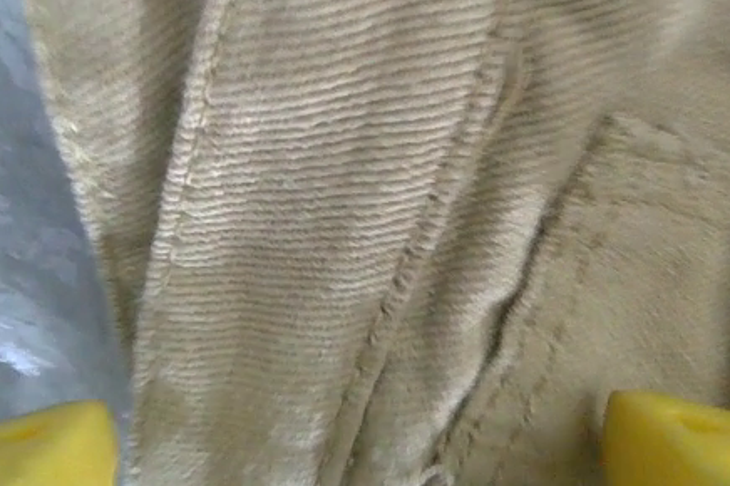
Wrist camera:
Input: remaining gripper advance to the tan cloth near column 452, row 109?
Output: 1.2 centimeters in the pointing direction.
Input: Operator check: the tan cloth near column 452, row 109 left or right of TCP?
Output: Right, I think.
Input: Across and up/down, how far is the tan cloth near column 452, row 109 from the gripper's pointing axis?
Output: Move 1.3 centimeters to the right and 4.4 centimeters up.
